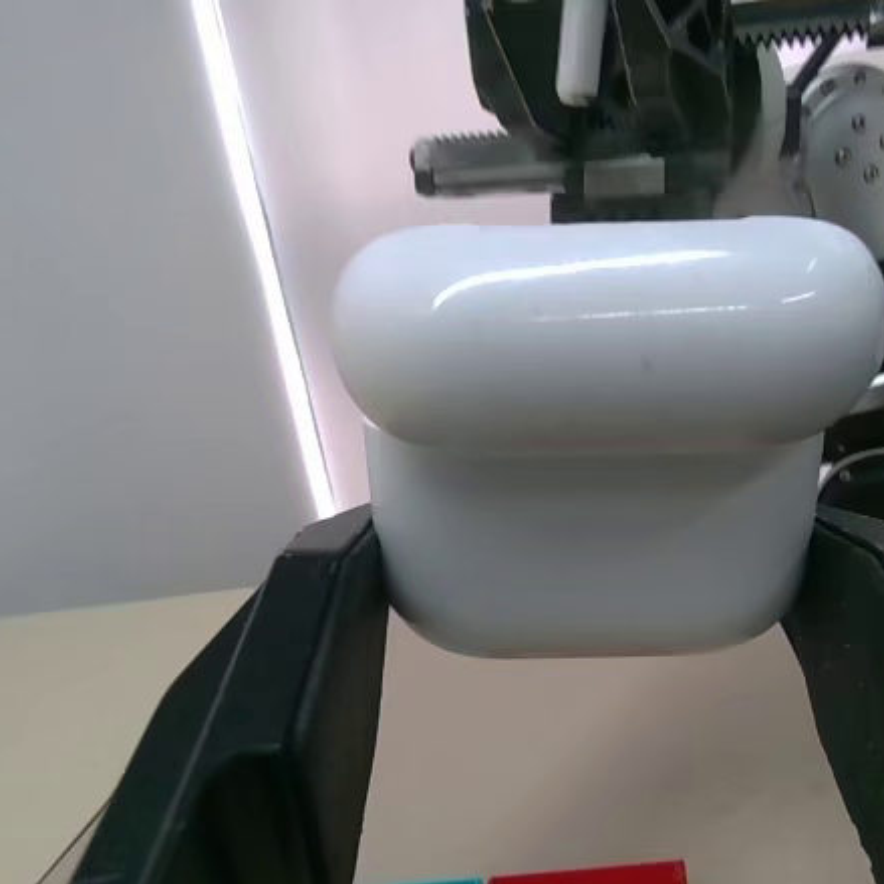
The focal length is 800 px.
Input: Give me the width of the case, please. In m, please. Roughly is fine. Digits only.
Output: 0.05
